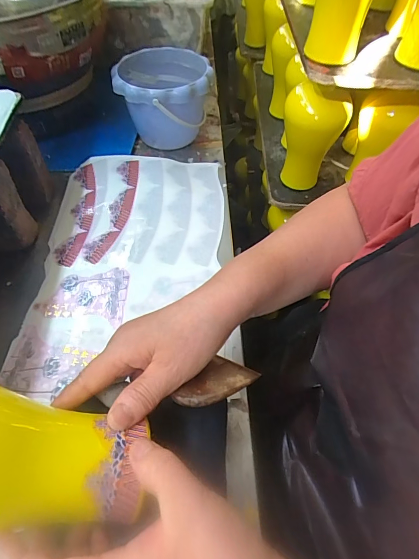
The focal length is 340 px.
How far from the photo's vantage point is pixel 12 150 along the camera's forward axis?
0.428 m

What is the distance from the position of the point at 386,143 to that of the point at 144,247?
1.463ft

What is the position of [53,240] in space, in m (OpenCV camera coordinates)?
(-0.220, -0.055, 0.486)

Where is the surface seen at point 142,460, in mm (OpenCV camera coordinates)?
(-41, 111, 212)

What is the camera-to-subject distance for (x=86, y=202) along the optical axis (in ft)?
1.716

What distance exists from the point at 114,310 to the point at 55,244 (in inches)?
5.81

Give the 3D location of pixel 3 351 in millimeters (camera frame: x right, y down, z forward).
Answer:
(-232, 81, 388)

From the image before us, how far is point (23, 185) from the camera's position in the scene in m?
0.460

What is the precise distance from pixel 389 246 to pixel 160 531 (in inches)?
8.87

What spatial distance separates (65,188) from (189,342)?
0.414 meters

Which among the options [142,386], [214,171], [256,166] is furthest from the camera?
[256,166]

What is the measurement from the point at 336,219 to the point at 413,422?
0.199m

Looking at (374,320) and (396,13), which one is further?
(396,13)

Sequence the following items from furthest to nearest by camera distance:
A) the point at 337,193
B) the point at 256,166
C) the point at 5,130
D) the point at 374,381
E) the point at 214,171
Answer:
the point at 256,166, the point at 214,171, the point at 5,130, the point at 337,193, the point at 374,381

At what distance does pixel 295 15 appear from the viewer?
59.1cm

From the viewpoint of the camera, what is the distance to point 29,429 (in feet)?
0.704

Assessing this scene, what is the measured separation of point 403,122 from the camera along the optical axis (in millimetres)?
554

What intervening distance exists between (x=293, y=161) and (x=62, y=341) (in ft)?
1.594

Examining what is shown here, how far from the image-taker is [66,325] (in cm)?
39.8

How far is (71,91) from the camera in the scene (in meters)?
0.556

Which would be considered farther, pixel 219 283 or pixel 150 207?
pixel 150 207

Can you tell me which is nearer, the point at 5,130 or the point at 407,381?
the point at 407,381

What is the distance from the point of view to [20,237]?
1.445ft
